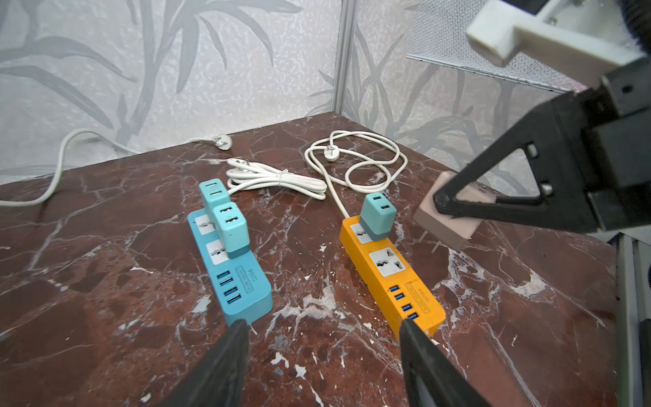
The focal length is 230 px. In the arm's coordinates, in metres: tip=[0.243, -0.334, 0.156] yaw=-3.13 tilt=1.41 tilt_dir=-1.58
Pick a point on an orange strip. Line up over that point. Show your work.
Orange strip: pixel (391, 278)
Where the gripper would land: below the image
Error right in the image ~ 0.091 m
Error up in the image ~ 0.117 m
Image right, in the arm's axes = (cos(yaw), sin(yaw)) = (cos(-3.13), sin(-3.13)) = (-1.000, -0.012)
Image up, in the arm's axes = (-sin(yaw), cos(yaw)) = (0.012, -1.000)
Move = error right * image right + error up * image up = 0.091 * (-1.000, -0.012) + 0.117 * (0.012, -1.000) = (-0.090, -0.118) m
Goal = tip + move = (0.243, -0.334) + (-0.090, -0.118) = (0.153, -0.452) m
Distance to move = sqrt((-0.090)**2 + (-0.118)**2) = 0.148 m
Lined up before moving (within 0.02 m)? 0.148 >= 0.02, so no
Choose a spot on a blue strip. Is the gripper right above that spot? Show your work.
Blue strip: pixel (239, 281)
Where the gripper would land: below the image
Error right in the image ~ -0.077 m
Error up in the image ~ 0.102 m
Image right, in the arm's axes = (cos(yaw), sin(yaw)) = (cos(-3.13), sin(-3.13)) = (-1.000, -0.012)
Image up, in the arm's axes = (-sin(yaw), cos(yaw)) = (0.012, -1.000)
Move = error right * image right + error up * image up = -0.077 * (-1.000, -0.012) + 0.102 * (0.012, -1.000) = (0.078, -0.101) m
Goal = tip + move = (0.243, -0.334) + (0.078, -0.101) = (0.321, -0.435) m
Distance to move = sqrt(0.078**2 + (-0.101)**2) = 0.128 m
Lined up (within 0.02 m)? 0.128 >= 0.02, so no
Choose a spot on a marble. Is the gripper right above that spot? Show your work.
Marble: pixel (105, 281)
Where the gripper would land: below the image
Error right in the image ~ -0.233 m
Error up in the image ~ 0.112 m
Image right, in the arm's axes = (cos(yaw), sin(yaw)) = (cos(-3.13), sin(-3.13)) = (-1.000, -0.012)
Image up, in the arm's axes = (-sin(yaw), cos(yaw)) = (0.012, -1.000)
Move = error right * image right + error up * image up = -0.233 * (-1.000, -0.012) + 0.112 * (0.012, -1.000) = (0.234, -0.109) m
Goal = tip + move = (0.243, -0.334) + (0.234, -0.109) = (0.477, -0.443) m
Distance to move = sqrt(0.234**2 + (-0.109)**2) = 0.258 m
Lined up (within 0.02 m)? 0.258 >= 0.02, so no
